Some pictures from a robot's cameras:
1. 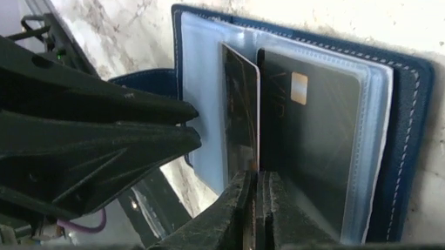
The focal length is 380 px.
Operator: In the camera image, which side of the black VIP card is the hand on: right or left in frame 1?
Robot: left
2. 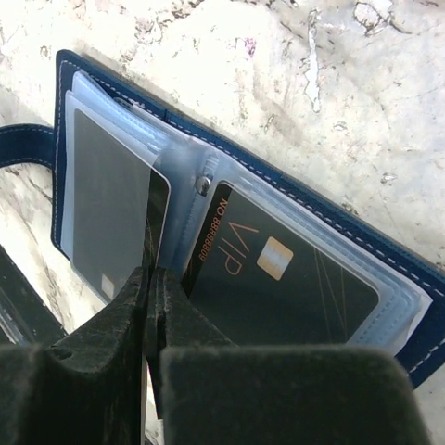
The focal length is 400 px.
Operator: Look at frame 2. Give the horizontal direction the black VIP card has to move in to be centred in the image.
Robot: right
